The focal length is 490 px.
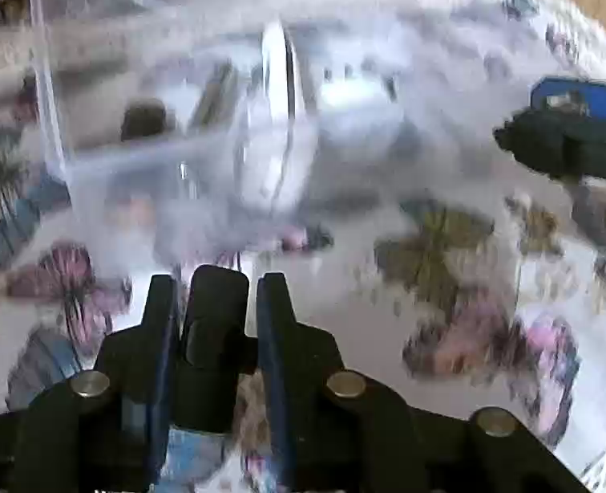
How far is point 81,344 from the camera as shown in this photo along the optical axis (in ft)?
0.569

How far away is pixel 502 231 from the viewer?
0.824ft

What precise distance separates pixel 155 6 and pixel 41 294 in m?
0.194

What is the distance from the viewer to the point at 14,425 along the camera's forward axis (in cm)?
7.1

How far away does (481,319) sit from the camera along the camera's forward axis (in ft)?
0.705

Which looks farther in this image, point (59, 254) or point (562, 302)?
point (562, 302)

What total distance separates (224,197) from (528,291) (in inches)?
6.19

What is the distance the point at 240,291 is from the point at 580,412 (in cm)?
17.4

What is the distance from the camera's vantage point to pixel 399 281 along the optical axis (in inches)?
8.68

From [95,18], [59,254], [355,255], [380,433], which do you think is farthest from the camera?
[95,18]

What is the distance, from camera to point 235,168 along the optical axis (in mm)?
168

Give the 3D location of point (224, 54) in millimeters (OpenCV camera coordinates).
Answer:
(-51, -127, 306)

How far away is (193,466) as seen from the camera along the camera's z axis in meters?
0.158

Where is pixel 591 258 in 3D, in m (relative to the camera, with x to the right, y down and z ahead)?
(0.168, 0.013, 0.250)

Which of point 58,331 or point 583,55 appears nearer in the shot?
point 58,331

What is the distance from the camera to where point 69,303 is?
18.2cm

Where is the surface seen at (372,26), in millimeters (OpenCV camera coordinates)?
(60, -171, 363)

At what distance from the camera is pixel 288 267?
21.5 centimetres

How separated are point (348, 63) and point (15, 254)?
0.246 meters

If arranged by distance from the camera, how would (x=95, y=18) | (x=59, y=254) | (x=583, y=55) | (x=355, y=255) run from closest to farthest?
(x=59, y=254) < (x=355, y=255) < (x=95, y=18) < (x=583, y=55)

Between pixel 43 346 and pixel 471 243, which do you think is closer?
pixel 43 346

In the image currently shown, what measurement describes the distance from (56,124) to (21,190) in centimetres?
8.4

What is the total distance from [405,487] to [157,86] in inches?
10.62
